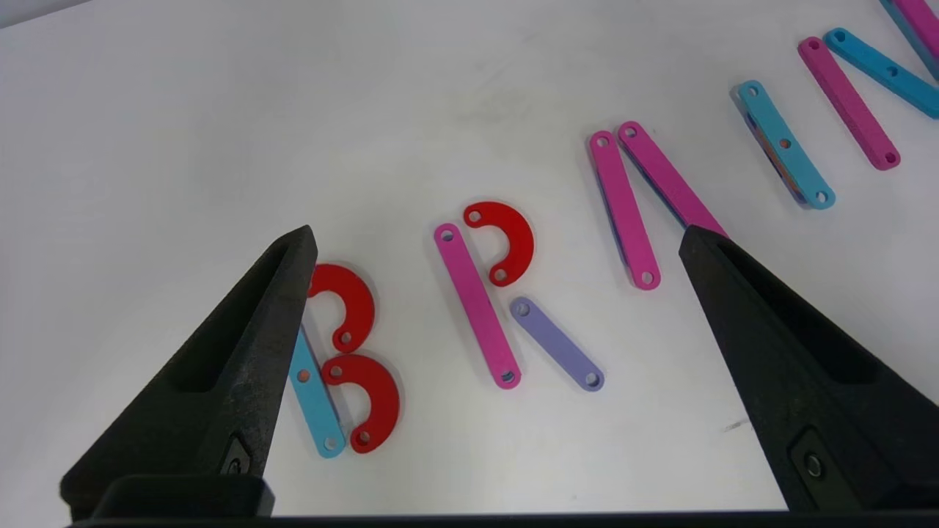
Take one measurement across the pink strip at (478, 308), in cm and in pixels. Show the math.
Physical size ≈ 13.1 cm
Edges: (443, 225), (512, 387)
Apparent size = sqrt((512 - 443)^2 + (387 - 225)^2) = 176 px
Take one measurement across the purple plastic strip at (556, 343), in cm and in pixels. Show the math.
Physical size ≈ 8.9 cm
Edges: (513, 300), (600, 388)
Apparent size = sqrt((600 - 513)^2 + (388 - 300)^2) = 124 px
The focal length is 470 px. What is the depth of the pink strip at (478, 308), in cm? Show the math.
Distance = focal length * physical size / apparent size = 470 * 13.1 / 176 = 35.0 cm
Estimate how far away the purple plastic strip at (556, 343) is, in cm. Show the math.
Distance = focal length * physical size / apparent size = 470 * 8.9 / 124 = 33.7 cm
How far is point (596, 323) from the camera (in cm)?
35.6
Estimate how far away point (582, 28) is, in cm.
40.9
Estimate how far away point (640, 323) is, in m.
0.356
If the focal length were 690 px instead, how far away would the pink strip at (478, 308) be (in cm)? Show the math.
Distance = focal length * physical size / apparent size = 690 * 13.1 / 176 = 51.4 cm
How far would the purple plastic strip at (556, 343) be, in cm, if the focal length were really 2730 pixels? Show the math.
Distance = focal length * physical size / apparent size = 2730 * 8.9 / 124 = 195.9 cm
